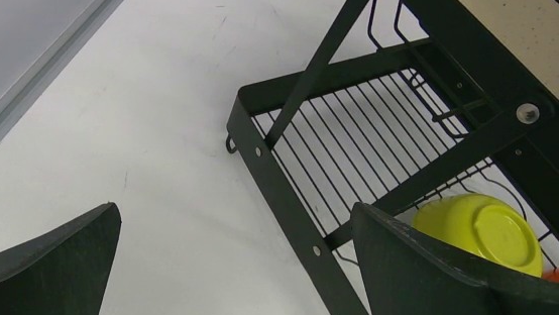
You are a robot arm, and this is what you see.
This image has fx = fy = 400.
**Need the left-right offset of the dish rack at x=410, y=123 wrt the fingertips. (in mm) A rough figure will do.**
206 right

**In the direction the gripper is pointing, how far off is the dish rack? (in mm) A rough figure will do. Number only.**
254

